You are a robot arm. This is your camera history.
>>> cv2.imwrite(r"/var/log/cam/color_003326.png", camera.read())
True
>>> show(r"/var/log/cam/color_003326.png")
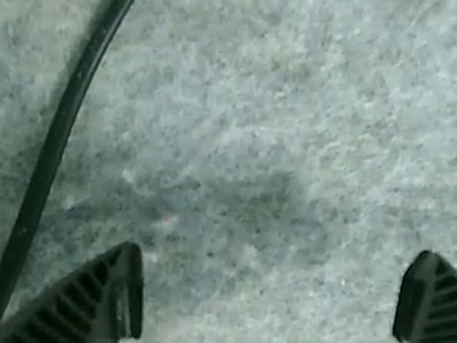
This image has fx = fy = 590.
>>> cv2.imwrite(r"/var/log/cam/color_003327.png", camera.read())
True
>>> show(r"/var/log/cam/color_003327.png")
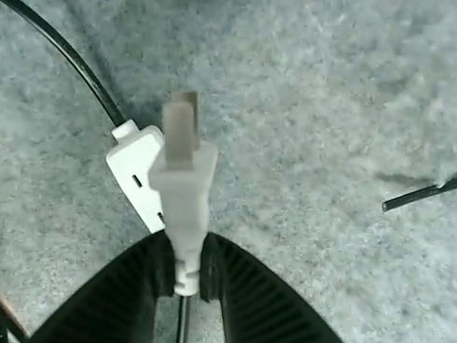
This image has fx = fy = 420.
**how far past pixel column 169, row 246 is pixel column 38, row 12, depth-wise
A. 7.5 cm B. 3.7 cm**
A. 7.5 cm

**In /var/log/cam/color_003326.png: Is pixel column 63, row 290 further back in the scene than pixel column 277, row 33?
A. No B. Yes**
A. No

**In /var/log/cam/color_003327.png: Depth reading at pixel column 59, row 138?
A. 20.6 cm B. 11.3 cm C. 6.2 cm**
A. 20.6 cm

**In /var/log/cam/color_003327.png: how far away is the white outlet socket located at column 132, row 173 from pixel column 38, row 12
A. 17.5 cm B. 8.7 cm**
B. 8.7 cm

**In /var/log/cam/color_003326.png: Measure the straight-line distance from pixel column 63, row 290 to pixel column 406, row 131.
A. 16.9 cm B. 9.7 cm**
B. 9.7 cm

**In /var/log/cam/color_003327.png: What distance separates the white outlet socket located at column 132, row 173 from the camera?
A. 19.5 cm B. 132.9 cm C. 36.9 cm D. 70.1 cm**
A. 19.5 cm

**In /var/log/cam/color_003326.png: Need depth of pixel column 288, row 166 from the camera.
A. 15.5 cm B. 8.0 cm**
A. 15.5 cm

